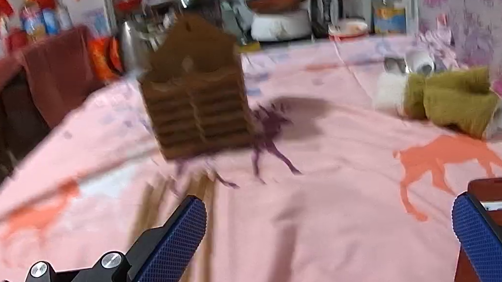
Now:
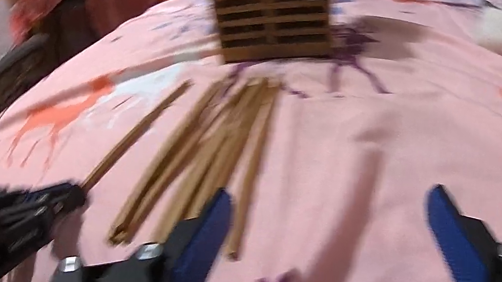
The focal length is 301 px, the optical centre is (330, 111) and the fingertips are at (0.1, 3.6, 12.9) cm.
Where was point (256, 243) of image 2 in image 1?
out of view
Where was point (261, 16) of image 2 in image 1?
[190, 120]
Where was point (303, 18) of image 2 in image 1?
[225, 118]
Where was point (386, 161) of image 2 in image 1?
[299, 232]
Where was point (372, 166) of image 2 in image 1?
[290, 237]
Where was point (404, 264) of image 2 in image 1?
out of view
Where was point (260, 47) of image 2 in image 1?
[194, 145]
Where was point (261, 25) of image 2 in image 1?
[192, 128]
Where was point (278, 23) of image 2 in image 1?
[205, 125]
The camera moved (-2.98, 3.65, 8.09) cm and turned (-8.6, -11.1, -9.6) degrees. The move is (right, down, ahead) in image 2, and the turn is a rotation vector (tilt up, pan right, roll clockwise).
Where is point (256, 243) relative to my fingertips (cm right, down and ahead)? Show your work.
Same point in image 1: out of view, so can't triangulate
Depth by eye ≈ 15.3 cm
Right of the camera ≈ -4.1 cm
Down from the camera ≈ 7.4 cm
From the fingertips = (right, down, depth) - fingertips = (-4.1, 7.4, 15.3) - (0.1, 3.6, 12.9) = (-4.2, 3.8, 2.4) cm
Would the fingertips close on that exact spot? no
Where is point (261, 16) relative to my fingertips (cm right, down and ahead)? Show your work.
Same point in image 1: (190, 120)
Lens distortion: too large to triangulate
Depth by eye ≈ 33.1 cm
Right of the camera ≈ -8.1 cm
Down from the camera ≈ -11.0 cm
From the fingertips = (right, down, depth) - fingertips = (-8.1, -11.0, 33.1) - (0.1, 3.6, 12.9) = (-8.2, -14.6, 20.2) cm
Would the fingertips close on that exact spot? no
